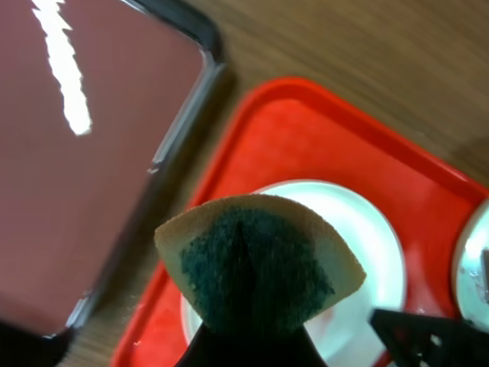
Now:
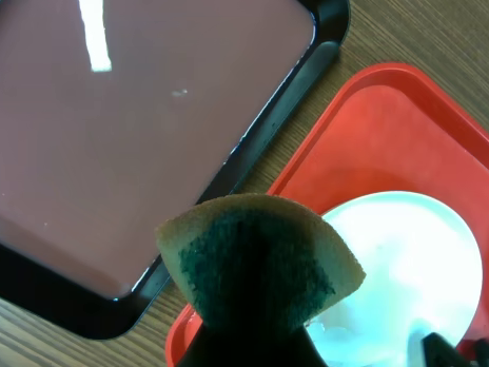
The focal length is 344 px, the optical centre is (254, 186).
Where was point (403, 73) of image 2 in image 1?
[295, 85]
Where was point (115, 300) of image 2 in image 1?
[52, 335]
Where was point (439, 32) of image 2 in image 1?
[328, 46]
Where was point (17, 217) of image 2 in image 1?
out of view
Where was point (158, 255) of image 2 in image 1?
[90, 286]
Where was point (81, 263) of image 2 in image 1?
[14, 303]
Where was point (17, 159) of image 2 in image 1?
out of view
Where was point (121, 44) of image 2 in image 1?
[32, 93]
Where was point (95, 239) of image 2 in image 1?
[26, 278]
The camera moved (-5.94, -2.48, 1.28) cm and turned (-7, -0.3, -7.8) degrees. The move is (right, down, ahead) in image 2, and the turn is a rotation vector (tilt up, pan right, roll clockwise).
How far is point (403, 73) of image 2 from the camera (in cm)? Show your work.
Same point in image 1: (295, 85)
Lens distortion: small
Corrected for the turn = (295, 85) rotated by (7, 0.3, 7.8) degrees = (316, 45)
Disparity in x = 316 - 403 = -87 px
Pixels from centre = 316 - 254 = 62 px
Depth = (focal length * move right - pixels from centre * move ahead) / disparity = (344 * (-5.94) - 62 * 1.28) / (-87) = (-2043.36 - 79.36) / (-87) = -2122.72 / (-87) = 24.4 cm
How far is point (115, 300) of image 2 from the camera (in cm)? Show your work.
Same point in image 1: (52, 335)
Lens distortion: small
Corrected for the turn = (52, 335) rotated by (7, 0.3, 7.8) degrees = (47, 260)
Disparity in x = 47 - 115 = -68 px
Pixels from centre = 47 - 254 = -207 px
Depth = (focal length * move right - pixels from centre * move ahead) / disparity = (344 * (-5.94) - (-207) * 1.28) / (-68) = (-2043.36 - (-264.96)) / (-68) = -1778.4 / (-68) = 26.2 cm
